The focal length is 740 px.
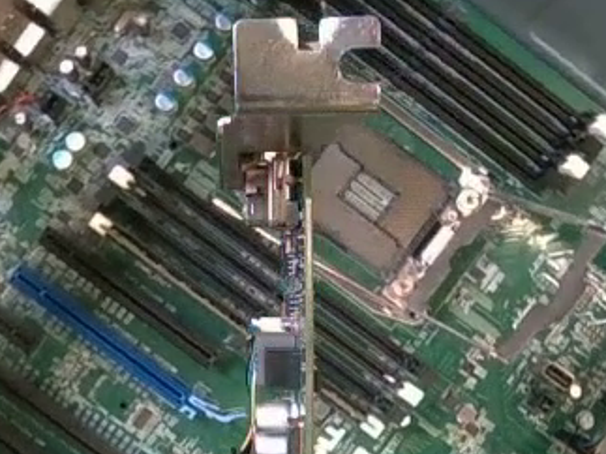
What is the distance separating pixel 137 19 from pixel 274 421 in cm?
21.7

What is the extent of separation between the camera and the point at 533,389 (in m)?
0.324

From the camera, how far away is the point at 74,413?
302 mm

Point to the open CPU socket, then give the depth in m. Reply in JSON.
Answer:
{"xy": [379, 216], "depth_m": 0.322}

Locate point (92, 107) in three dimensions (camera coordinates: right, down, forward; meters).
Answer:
(-0.090, -0.051, 0.314)

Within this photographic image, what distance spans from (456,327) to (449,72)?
0.354ft

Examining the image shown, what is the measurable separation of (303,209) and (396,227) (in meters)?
0.179

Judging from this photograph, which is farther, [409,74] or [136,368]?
[409,74]

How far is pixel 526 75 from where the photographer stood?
331 mm

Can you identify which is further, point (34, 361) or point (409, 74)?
point (409, 74)

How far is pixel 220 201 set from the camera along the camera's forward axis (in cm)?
31.6

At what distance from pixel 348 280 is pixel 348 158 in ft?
0.169

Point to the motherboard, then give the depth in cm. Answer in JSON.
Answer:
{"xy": [498, 421], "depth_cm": 32.2}

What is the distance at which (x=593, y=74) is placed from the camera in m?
0.325

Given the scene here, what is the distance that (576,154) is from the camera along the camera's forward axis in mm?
317

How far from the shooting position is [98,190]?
29.3cm

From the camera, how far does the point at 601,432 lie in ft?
1.022

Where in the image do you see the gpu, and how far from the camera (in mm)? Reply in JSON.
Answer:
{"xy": [282, 393], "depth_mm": 147}

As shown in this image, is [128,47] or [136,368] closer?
[136,368]

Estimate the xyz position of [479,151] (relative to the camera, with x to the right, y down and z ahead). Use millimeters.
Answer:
(74, -31, 330)
